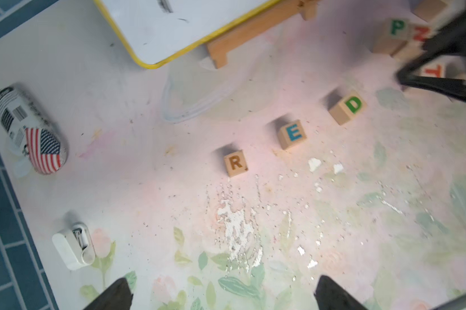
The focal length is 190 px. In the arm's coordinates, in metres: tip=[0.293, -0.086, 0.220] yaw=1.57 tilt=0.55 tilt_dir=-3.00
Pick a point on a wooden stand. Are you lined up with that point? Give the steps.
Wooden stand: at (301, 2)
Going straight down, the gripper lands at: (234, 214)
Offset right in the picture ≈ 0.092 m
Offset up in the picture ≈ 0.269 m
Picture right, in the arm's axes = (cos(yaw), sin(yaw)) = (cos(1.57), sin(1.57)) = (0.001, 1.000)
Picture up, in the arm's axes = (-sin(yaw), cos(yaw)) = (-1.000, 0.001)
Move = offset right × picture right + offset up × picture up = 0.092 × (0.001, 1.000) + 0.269 × (-1.000, 0.001) = (-0.269, 0.092) m
Goal = tip + move = (0.293, -0.086) + (-0.269, 0.092) = (0.024, 0.006) m
Length of the move = √((-0.269)² + 0.092²) = 0.284 m
Lined up (within 0.02 m)? 0.284 ≥ 0.02, so no
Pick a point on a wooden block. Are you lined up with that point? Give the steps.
Wooden block: at (235, 160)
Going straight down, the gripper lands at: (234, 214)
Offset right in the picture ≈ 0.002 m
Offset up in the picture ≈ 0.078 m
Picture right, in the arm's axes = (cos(yaw), sin(yaw)) = (cos(1.57), sin(1.57)) = (0.001, 1.000)
Picture up, in the arm's axes = (-sin(yaw), cos(yaw)) = (-1.000, 0.001)
Move = offset right × picture right + offset up × picture up = 0.002 × (0.001, 1.000) + 0.078 × (-1.000, 0.001) = (-0.078, 0.002) m
Goal = tip + move = (0.293, -0.086) + (-0.078, 0.002) = (0.215, -0.084) m
Length of the move = √((-0.078)² + 0.002²) = 0.078 m
Lined up (within 0.02 m)? 0.078 ≥ 0.02, so no
